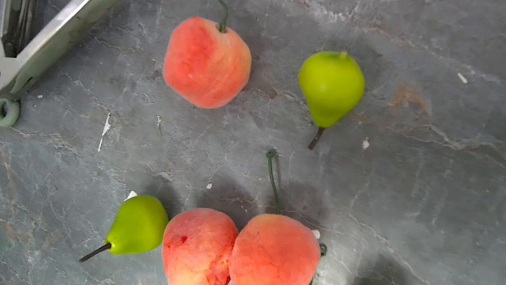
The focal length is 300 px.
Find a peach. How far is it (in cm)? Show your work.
Pixel: (275, 251)
Opposite edges: (234, 243), (308, 284)
Apparent span = sqrt((308 - 234)^2 + (284 - 243)^2) = 85 px
True span: about 3.7 cm
Distance from the camera = focal length * true span / apparent span = 300 * 3.7 / 85 = 13.1 cm
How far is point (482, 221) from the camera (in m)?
0.14
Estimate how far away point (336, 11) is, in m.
0.16
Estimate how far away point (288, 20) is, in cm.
16.6
